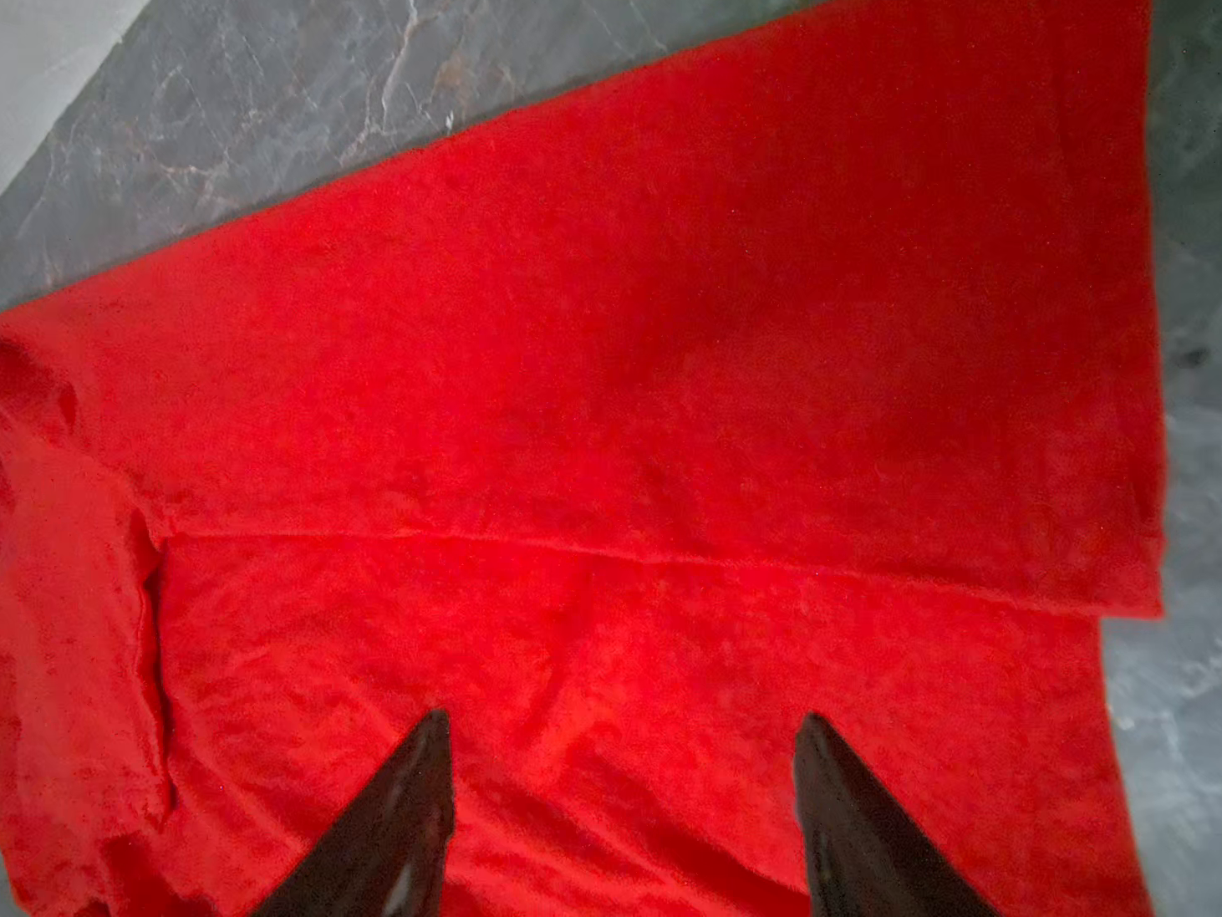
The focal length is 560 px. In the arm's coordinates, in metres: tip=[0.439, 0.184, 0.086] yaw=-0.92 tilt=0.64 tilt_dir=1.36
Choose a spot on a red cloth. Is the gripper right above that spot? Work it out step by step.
Red cloth: pixel (639, 430)
Spot straight below the gripper: (731, 606)
Offset right in the image ≈ -0.027 m
Offset up in the image ≈ 0.047 m
Image right, in the arm's axes = (cos(yaw), sin(yaw)) = (cos(-0.92), sin(-0.92)) = (0.606, -0.796)
Image up, in the arm's axes = (-sin(yaw), cos(yaw)) = (0.796, 0.606)
Move = offset right × image right + offset up × image up = -0.027 × (0.606, -0.796) + 0.047 × (0.796, 0.606) = (0.021, 0.050) m
New position = tip + move = (0.439, 0.184) + (0.021, 0.050) = (0.460, 0.234) m
Distance to move = √(0.021² + 0.050²) = 0.054 m
Lined up (within 0.02 m)? 0.054 ≥ 0.02, so no
